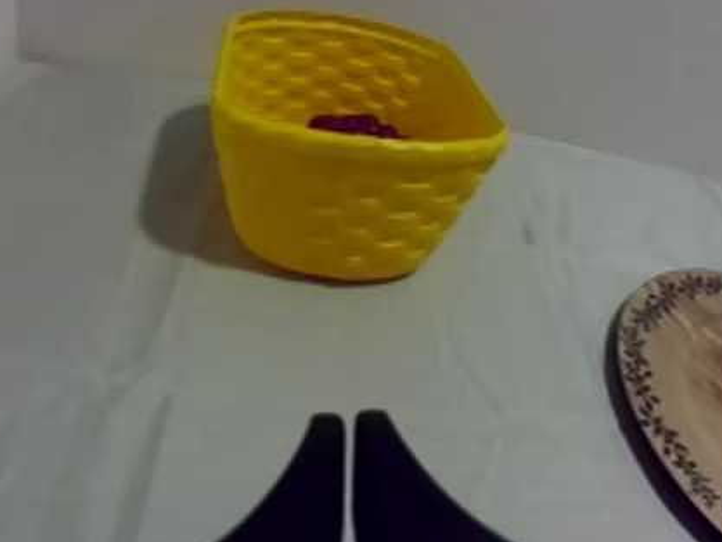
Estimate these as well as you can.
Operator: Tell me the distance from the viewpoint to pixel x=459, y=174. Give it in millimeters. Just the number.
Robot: 404
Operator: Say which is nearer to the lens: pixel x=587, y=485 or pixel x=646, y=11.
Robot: pixel x=587, y=485
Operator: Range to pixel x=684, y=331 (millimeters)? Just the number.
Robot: 474
